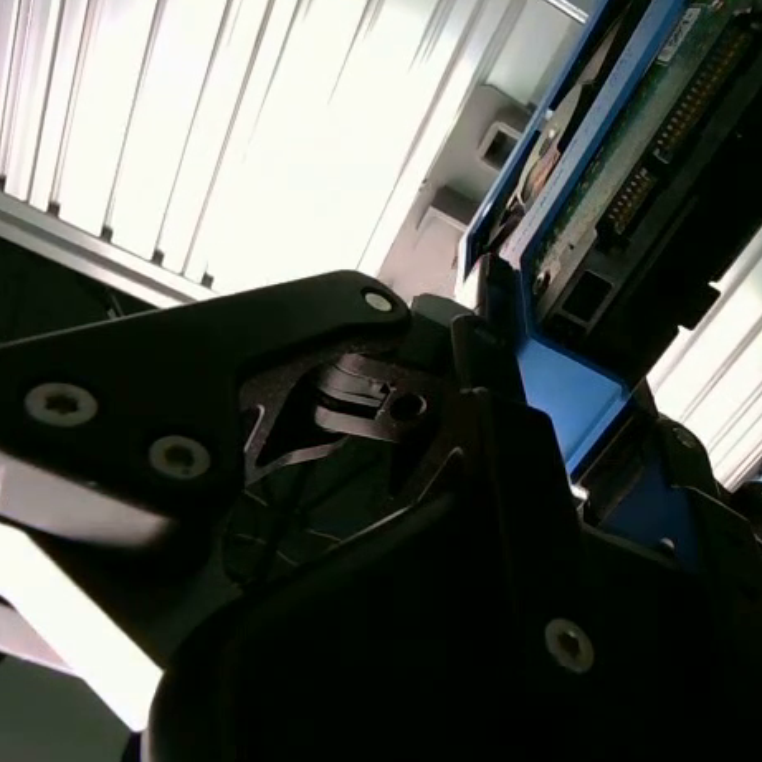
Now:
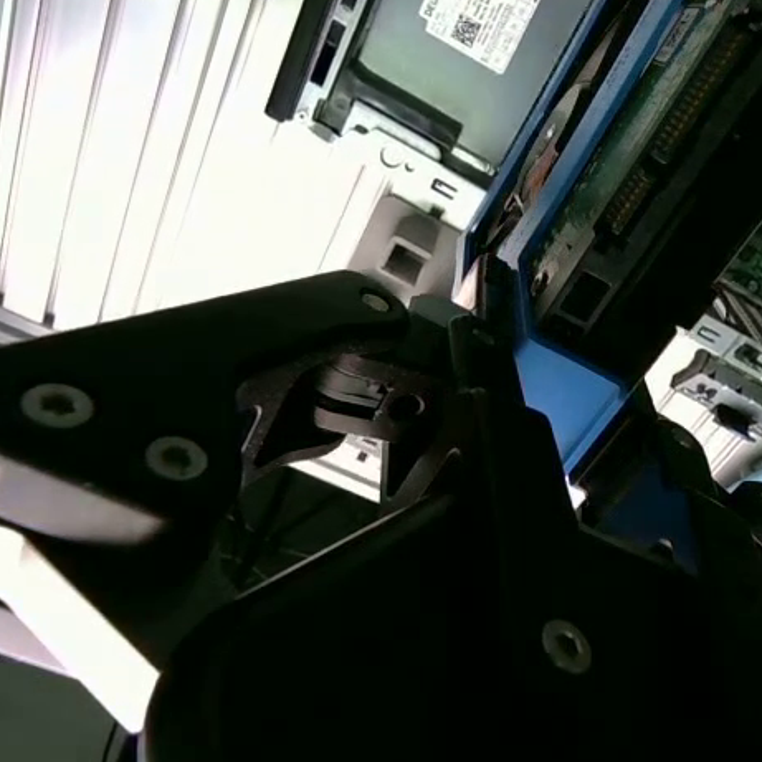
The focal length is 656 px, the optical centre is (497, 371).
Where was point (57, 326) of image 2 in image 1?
[115, 240]
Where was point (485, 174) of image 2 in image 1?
out of view
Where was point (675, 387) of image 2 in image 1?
out of view
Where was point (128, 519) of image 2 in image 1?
on the gripper
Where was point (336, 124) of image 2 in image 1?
out of view
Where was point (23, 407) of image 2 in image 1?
on the gripper
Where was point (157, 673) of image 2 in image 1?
on the gripper
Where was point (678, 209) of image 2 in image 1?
moved
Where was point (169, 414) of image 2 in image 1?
on the gripper
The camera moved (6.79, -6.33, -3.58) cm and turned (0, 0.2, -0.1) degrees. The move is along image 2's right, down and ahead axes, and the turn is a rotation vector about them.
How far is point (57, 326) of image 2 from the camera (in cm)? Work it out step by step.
Match in image 1: (115, 240)
Lens distortion: small
With the camera's turn undone = (115, 240) rotated by (0, -0.2, 0.1) degrees = (112, 239)
Disparity in y = 239 - 326 = -87 px
Pixels from centre = 239 - 371 = -132 px
Depth = (focal length * move down - pixels from centre * move ahead) / disparity = (656 * (-6.33) - (-132) * (-3.58)) / (-87) = (-4152.48 - 472.56) / (-87) = -4625.04 / (-87) = 53.2 cm
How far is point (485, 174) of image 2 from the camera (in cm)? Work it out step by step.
Match in image 1: out of view, so can't triangulate
Depth by eye ~ 30.3 cm
